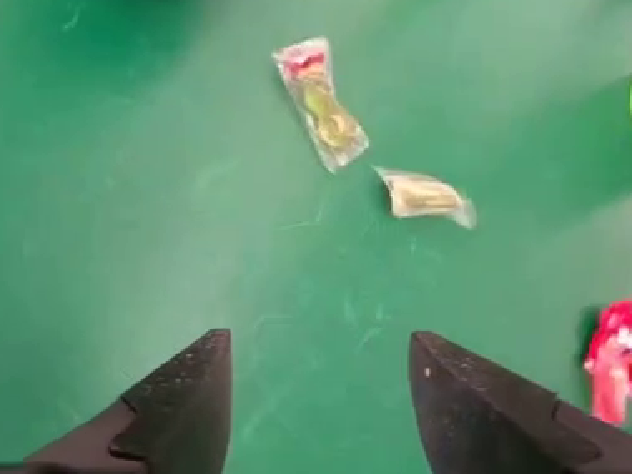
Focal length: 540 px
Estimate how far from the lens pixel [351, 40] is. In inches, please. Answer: 14.7 in
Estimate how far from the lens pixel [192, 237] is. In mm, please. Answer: 293 mm
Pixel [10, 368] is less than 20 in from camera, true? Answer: Yes
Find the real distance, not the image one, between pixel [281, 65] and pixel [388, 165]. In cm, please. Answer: 9.6 cm
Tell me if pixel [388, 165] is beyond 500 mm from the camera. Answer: No
